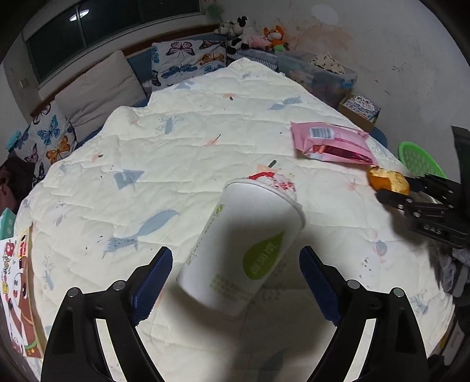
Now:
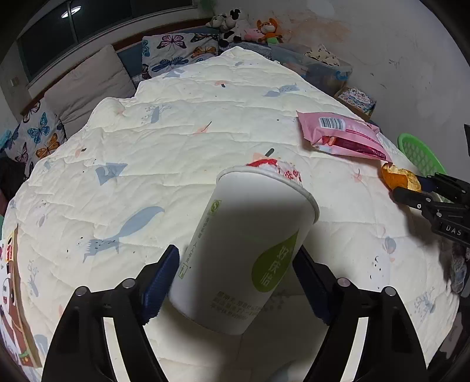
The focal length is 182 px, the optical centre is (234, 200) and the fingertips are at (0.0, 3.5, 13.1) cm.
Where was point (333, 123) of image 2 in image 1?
[322, 133]
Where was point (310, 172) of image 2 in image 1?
[308, 181]
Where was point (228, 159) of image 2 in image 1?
[235, 170]
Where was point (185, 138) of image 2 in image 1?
[197, 149]
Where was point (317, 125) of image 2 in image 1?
[308, 135]
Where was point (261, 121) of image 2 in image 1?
[266, 134]
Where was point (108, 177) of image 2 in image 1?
[126, 182]
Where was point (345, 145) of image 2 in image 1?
[334, 152]
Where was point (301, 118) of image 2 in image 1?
[294, 128]
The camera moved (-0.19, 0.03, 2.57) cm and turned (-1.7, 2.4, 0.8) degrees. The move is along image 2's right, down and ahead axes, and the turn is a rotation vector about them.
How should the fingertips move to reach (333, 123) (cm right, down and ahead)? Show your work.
In image 1: (322, 133)
Lens distortion: too large to triangulate
Depth by eye: about 16.6 cm
Right of the camera: about 10.9 cm
Down from the camera: about -8.4 cm
Offset = (right, down, depth) - fingertips = (10.9, -8.4, 16.6) - (0.0, 3.5, 13.1) = (10.9, -11.9, 3.5) cm
Between the fingers? no
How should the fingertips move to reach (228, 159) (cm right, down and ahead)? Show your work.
In image 1: (235, 170)
Lens distortion: small
With the camera's turn undone = (235, 170) rotated by (1.7, -2.4, -0.8) degrees = (227, 164)
Shift in y = 164 - 159 = 5 px, too small to triangulate
Depth by eye: about 18.3 cm
Right of the camera = (x - centre x) * depth / focal length = (228 - 234) * 18.3 / 182 = -0.6 cm
Down from the camera = (y - centre y) * depth / focal length = (159 - 200) * 18.3 / 182 = -4.1 cm
Offset = (right, down, depth) - fingertips = (-0.6, -4.1, 18.3) - (0.0, 3.5, 13.1) = (-0.6, -7.6, 5.2) cm
Between the fingers? no
